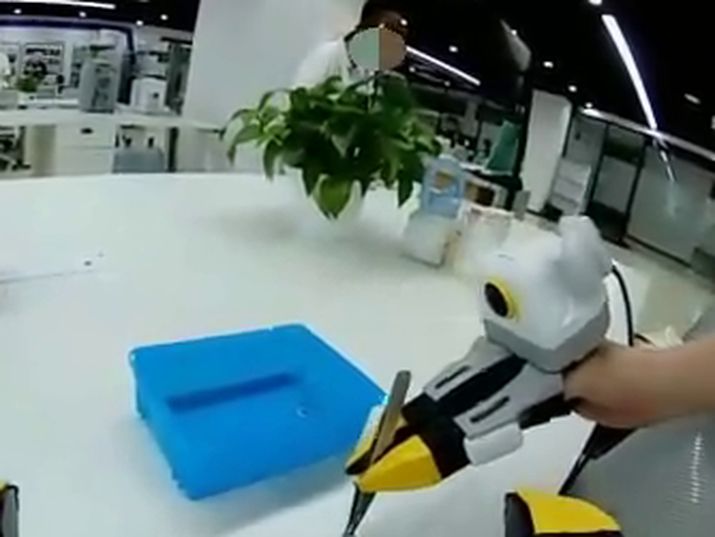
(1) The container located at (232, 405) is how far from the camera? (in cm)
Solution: 35.5
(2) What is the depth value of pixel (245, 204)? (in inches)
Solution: 39.3
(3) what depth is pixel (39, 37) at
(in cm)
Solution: 416.1
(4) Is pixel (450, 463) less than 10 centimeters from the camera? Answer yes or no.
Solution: no
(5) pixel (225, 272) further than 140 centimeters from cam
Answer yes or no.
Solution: no
